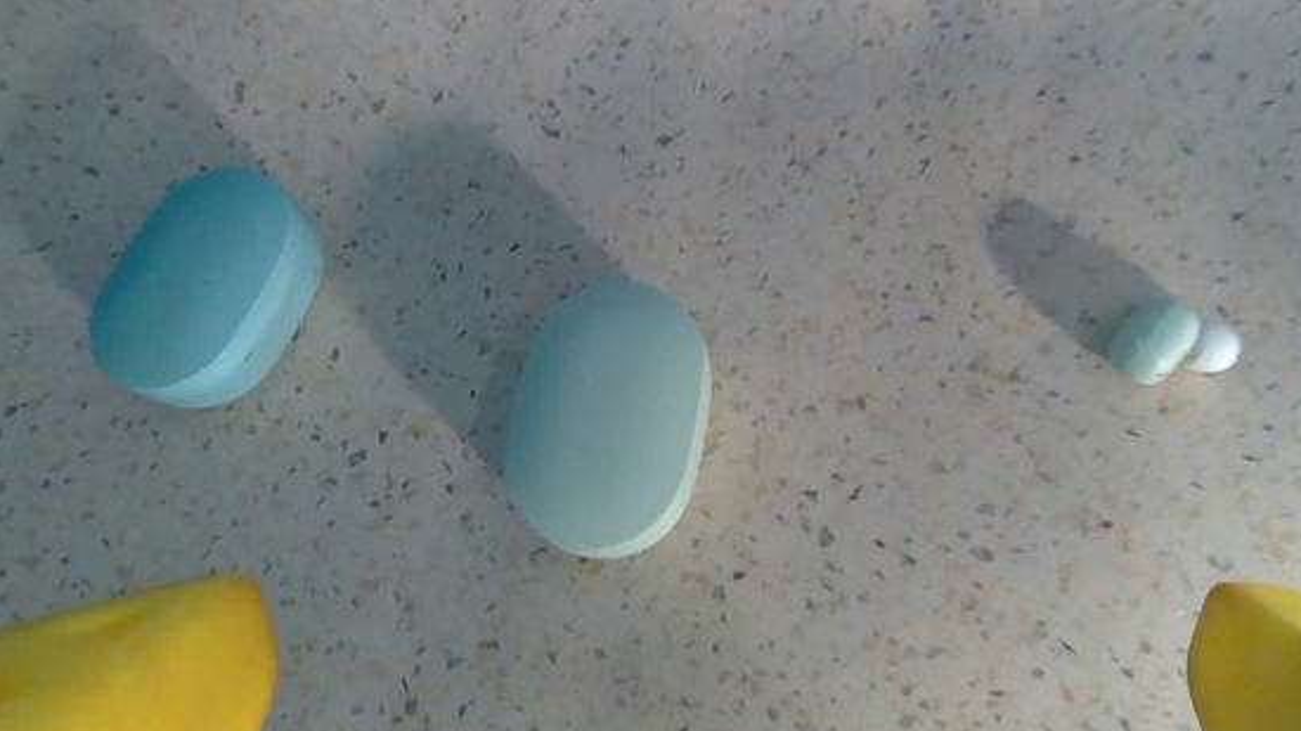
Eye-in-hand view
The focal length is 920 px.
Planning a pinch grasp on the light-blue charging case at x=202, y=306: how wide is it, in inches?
Width-wise, the light-blue charging case at x=202, y=306 comes in at 1.7 in.
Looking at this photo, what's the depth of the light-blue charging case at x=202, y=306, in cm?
In this image, the depth of the light-blue charging case at x=202, y=306 is roughly 21.3 cm.
